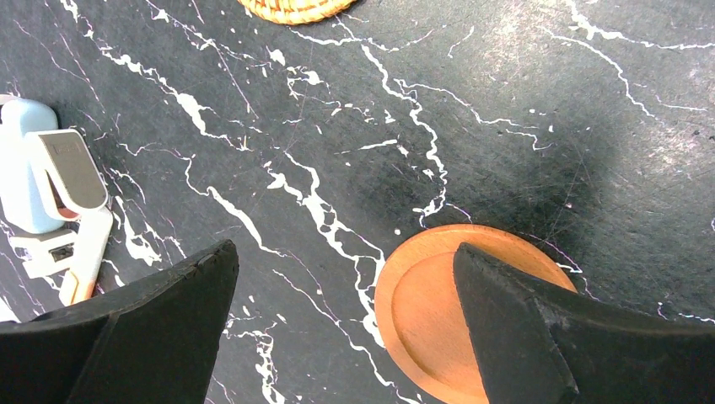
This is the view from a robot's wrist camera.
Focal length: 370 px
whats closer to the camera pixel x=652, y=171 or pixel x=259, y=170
pixel x=652, y=171
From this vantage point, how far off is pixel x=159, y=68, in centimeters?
21.3cm
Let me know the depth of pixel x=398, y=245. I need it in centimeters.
17.1cm
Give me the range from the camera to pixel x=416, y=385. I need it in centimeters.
18.8cm
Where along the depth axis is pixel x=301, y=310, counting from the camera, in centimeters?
21.1cm
